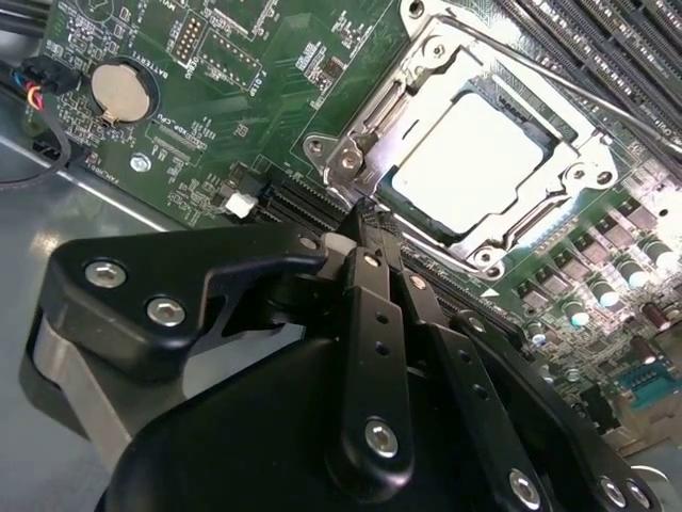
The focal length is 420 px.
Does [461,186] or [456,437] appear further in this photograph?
[461,186]

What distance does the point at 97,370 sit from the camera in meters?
0.067

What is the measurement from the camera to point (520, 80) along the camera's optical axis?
13.9cm

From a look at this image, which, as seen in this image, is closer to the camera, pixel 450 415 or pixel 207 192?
pixel 450 415

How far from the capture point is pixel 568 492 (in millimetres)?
80

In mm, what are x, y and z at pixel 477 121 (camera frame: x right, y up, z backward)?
(47, 45, -142)

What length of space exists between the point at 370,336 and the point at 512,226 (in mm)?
108

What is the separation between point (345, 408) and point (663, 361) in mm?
207

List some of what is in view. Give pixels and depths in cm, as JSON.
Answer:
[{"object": "coin battery", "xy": [119, 91], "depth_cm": 14.4}, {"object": "cpu cover", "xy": [469, 162], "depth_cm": 15.0}, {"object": "thin metal lever rod", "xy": [554, 74], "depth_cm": 13.8}]

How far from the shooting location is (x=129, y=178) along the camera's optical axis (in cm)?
16.9

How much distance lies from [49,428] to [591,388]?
0.314 m

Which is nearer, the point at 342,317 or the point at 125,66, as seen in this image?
the point at 342,317

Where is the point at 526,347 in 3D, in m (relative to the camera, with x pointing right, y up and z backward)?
(0.088, -0.043, -0.197)

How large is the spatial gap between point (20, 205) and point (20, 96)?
0.051 metres

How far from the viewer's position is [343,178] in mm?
159

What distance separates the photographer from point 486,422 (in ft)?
0.245

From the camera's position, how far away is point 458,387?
0.268ft

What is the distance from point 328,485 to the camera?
5.9 centimetres
